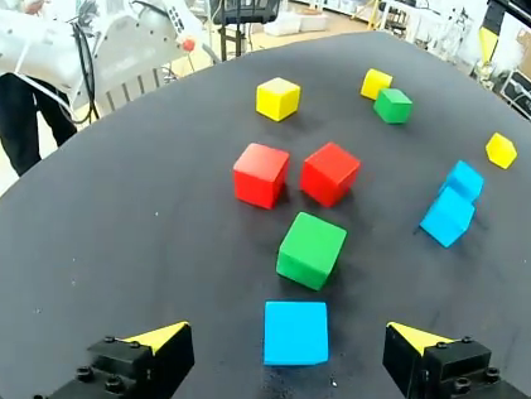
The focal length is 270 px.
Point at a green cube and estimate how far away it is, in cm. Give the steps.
Position in the image: (313, 241)
Opposite edges: (296, 280), (322, 220)
Apparent size = √((322 − 296)² + (280 − 220)²) = 65 px
Actual size ≈ 3.8 cm
Distance = focal length × actual size / apparent size = 270 × 3.8 / 65 = 15.8 cm
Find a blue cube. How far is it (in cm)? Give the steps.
Position in the image: (297, 340)
Opposite edges: (265, 333), (327, 333)
Apparent size = 327 − 265 = 62 px
Actual size ≈ 2.9 cm
Distance = focal length × actual size / apparent size = 270 × 2.9 / 62 = 12.6 cm
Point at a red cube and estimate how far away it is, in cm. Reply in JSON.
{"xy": [260, 169], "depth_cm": 16.8}
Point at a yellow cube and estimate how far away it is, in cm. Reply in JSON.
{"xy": [278, 96], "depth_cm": 22.1}
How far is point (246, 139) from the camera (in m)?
0.227
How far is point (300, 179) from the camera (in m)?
0.195
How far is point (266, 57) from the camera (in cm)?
33.3
